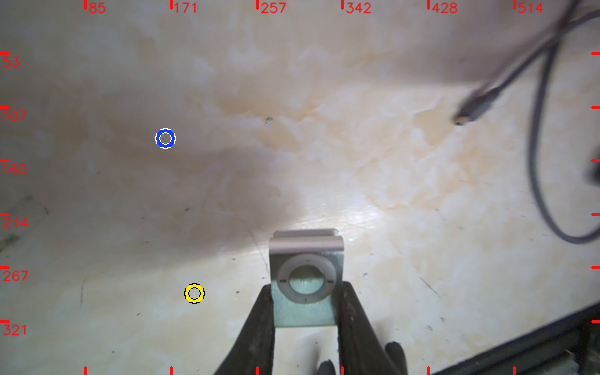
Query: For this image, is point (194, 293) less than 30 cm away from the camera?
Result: yes
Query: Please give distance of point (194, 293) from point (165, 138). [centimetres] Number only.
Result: 8.7
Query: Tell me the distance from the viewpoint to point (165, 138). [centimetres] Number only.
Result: 10.8
